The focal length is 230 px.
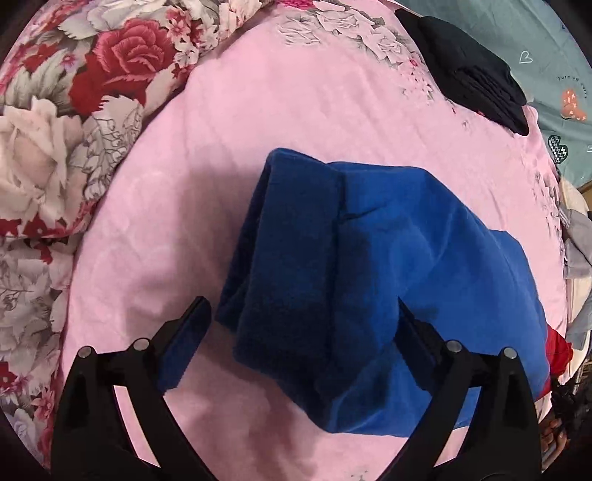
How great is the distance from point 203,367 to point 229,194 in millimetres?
101

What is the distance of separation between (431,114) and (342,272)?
24.0 centimetres

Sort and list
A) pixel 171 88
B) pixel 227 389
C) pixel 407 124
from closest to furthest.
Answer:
1. pixel 227 389
2. pixel 171 88
3. pixel 407 124

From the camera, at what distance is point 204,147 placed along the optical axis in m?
0.13

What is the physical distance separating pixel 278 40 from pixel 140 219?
225mm

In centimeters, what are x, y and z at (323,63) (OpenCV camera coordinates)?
(2.8, -17.6, 18.3)

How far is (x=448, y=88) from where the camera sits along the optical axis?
216 millimetres

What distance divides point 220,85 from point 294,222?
145 mm

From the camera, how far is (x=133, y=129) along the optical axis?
0.366 feet

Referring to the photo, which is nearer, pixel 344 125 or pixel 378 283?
pixel 378 283

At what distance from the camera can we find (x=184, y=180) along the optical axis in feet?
0.41

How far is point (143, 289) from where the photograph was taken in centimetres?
10.5

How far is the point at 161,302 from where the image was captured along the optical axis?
0.347 feet

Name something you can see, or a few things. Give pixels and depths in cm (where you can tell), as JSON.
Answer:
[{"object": "floral pillow", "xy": [55, 129]}, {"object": "pink bed sheet", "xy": [296, 103], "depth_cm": 16.1}, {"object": "folded dark garment", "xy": [473, 70]}]

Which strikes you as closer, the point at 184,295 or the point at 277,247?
the point at 277,247

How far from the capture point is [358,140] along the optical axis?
0.17 metres

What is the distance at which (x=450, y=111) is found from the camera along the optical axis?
0.22 meters

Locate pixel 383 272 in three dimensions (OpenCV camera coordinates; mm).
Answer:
(36, 15, 86)
